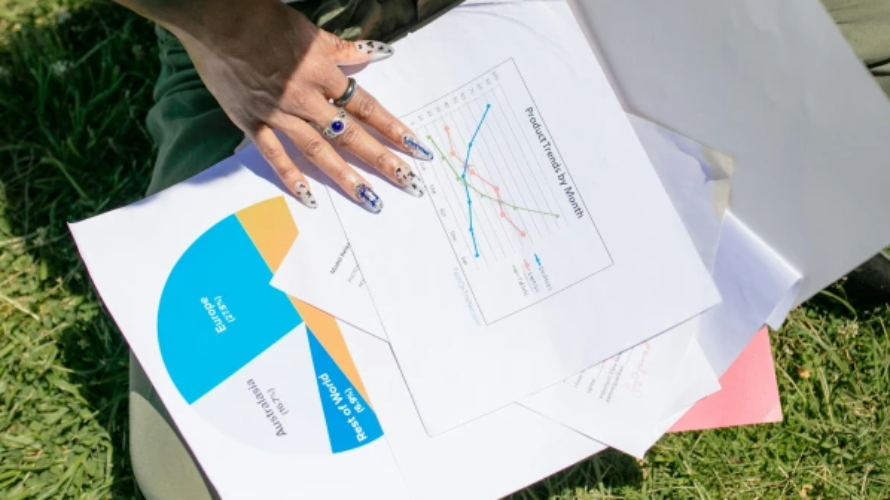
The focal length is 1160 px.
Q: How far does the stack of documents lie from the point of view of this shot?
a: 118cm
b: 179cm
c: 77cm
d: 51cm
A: c
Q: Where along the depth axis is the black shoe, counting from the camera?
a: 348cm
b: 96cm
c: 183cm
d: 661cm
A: b
